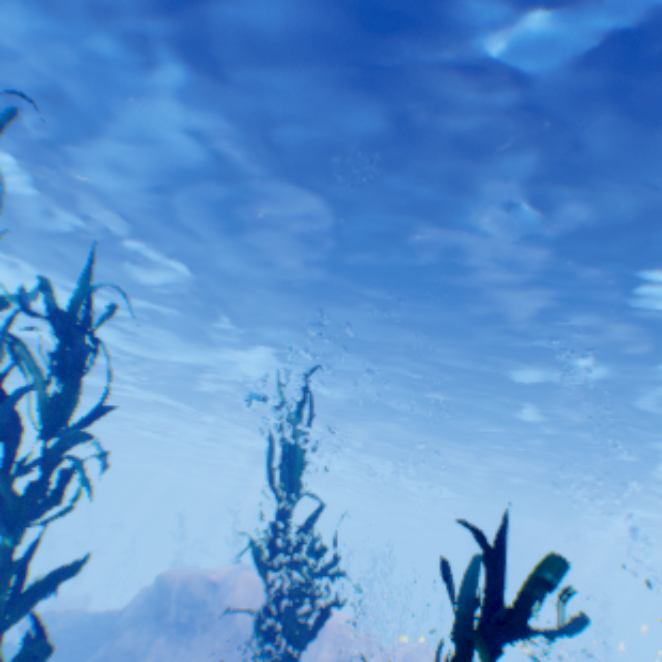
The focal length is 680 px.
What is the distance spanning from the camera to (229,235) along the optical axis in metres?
16.3

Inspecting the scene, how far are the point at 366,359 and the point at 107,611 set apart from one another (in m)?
10.7

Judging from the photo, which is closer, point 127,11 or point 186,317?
point 127,11

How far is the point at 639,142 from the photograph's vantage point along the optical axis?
32.9ft

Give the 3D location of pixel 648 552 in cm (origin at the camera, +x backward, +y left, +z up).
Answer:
(-5479, -2750, -1916)

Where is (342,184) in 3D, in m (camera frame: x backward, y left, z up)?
(-13.14, -0.30, 2.65)

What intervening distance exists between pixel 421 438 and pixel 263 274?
1655 centimetres

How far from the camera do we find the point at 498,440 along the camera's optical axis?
1142 inches

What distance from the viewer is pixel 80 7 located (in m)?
10.6

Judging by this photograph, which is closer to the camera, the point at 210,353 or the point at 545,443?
the point at 210,353

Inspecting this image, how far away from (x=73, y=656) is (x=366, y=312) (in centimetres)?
1234

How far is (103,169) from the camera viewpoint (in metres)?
14.9

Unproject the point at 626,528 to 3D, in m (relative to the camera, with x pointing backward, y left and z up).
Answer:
(-44.91, -20.88, -13.94)

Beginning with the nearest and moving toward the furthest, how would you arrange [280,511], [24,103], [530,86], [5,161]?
1. [280,511]
2. [530,86]
3. [24,103]
4. [5,161]

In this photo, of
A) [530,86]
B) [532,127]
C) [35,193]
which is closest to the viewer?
[530,86]

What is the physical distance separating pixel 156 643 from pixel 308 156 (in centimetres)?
1162

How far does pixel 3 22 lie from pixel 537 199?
8.78 metres

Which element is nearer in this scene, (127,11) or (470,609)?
(470,609)

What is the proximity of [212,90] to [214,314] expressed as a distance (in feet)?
35.6

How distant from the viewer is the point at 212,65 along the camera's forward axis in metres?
11.0

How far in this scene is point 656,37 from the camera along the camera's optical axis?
27.4 ft

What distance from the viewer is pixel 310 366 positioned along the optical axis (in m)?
24.6

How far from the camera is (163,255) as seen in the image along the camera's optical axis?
18266 mm
